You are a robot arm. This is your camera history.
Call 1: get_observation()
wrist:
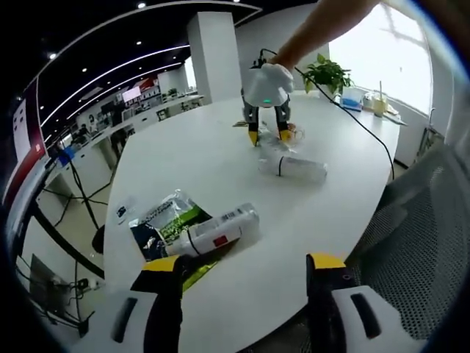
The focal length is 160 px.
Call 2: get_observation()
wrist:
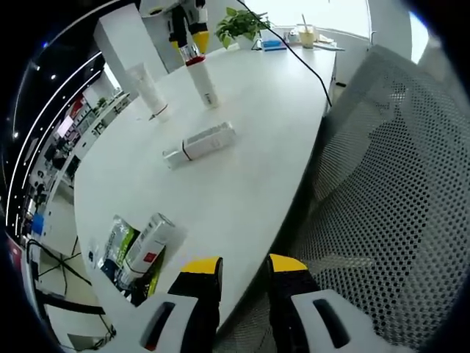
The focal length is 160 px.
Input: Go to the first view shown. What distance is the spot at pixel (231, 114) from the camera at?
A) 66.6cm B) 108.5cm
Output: A)
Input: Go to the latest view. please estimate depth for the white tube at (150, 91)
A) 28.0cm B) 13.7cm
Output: A)
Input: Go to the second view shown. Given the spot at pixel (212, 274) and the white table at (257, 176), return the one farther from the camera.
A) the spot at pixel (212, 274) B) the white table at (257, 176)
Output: B)
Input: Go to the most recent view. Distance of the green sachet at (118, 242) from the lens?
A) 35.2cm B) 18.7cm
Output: B)
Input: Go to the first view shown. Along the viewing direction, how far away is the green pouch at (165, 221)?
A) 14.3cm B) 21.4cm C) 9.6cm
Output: B)
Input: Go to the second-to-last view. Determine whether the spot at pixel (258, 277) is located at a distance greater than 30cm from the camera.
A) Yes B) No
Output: B)
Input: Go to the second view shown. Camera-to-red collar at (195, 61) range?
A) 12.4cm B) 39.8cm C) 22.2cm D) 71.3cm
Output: C)
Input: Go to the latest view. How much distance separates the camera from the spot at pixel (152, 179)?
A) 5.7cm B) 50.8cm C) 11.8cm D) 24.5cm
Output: D)
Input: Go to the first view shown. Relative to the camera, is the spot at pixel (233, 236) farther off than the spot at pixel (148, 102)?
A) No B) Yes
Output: A)
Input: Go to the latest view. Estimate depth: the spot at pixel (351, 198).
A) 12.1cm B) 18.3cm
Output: A)
